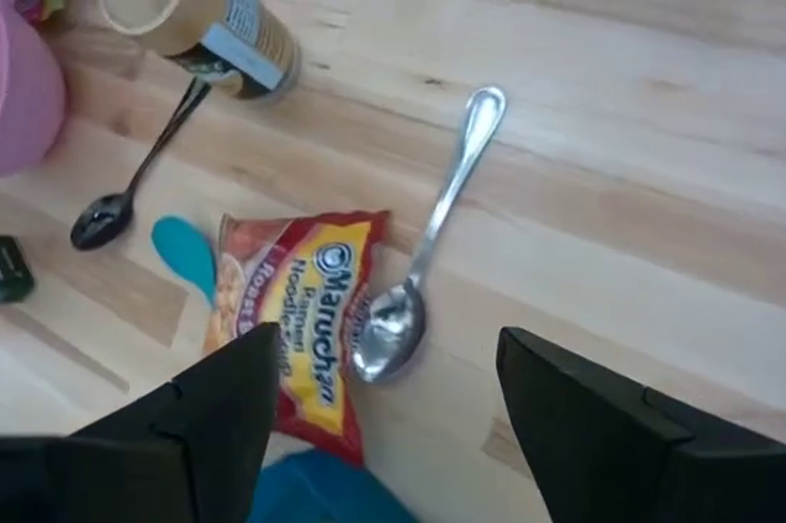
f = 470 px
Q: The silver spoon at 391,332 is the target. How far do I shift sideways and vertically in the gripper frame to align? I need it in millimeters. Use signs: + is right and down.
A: 14, 76
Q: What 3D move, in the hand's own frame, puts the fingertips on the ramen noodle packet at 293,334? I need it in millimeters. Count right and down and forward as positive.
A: -40, 70, 132
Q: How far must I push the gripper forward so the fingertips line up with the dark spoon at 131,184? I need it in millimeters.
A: 271
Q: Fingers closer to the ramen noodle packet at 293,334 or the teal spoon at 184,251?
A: ramen noodle packet
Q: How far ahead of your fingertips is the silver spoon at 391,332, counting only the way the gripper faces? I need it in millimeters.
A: 145
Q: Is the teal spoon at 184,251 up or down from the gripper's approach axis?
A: down
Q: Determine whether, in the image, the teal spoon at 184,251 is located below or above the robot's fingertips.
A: above
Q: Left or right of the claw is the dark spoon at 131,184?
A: left
